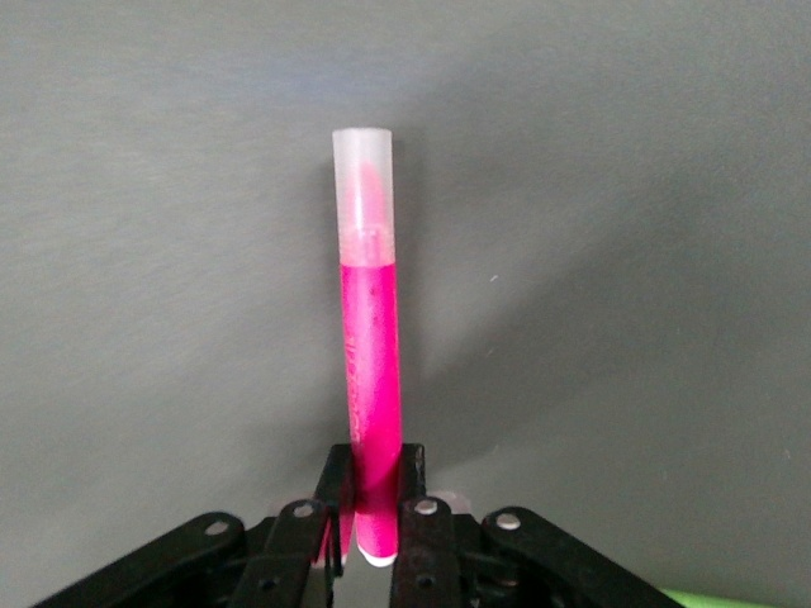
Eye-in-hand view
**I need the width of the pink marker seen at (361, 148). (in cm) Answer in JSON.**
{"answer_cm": 1.5}

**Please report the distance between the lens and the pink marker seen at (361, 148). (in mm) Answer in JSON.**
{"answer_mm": 123}

